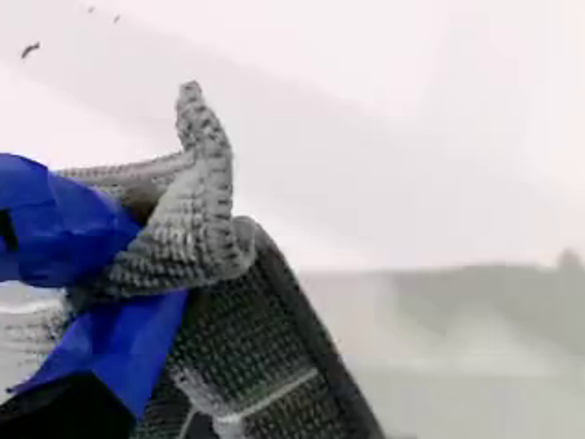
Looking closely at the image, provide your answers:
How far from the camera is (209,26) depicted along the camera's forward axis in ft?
0.728

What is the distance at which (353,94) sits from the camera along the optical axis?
0.192 meters

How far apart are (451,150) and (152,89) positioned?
97mm

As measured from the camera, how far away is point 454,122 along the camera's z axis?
175mm

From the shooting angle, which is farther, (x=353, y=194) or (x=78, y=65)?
(x=78, y=65)

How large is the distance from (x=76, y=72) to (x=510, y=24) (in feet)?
0.476

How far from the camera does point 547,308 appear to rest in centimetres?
16.4

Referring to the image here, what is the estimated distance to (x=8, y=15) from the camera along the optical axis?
0.285 meters

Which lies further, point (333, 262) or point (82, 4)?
point (82, 4)

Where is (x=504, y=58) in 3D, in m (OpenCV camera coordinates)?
(0.042, -0.032, 0.168)

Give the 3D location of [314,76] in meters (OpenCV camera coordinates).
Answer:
(0.005, -0.034, 0.199)

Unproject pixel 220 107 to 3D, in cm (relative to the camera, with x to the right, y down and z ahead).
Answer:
(-1.9, -3.0, 21.9)

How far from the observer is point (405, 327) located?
7.28 inches

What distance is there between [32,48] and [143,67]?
2.35 inches

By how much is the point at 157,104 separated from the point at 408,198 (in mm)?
86

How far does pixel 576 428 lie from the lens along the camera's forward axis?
16.3 centimetres

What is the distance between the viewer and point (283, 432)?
0.135 m

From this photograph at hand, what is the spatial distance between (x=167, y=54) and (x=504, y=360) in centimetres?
12.4

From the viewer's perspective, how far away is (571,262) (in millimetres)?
161

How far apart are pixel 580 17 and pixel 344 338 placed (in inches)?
3.39
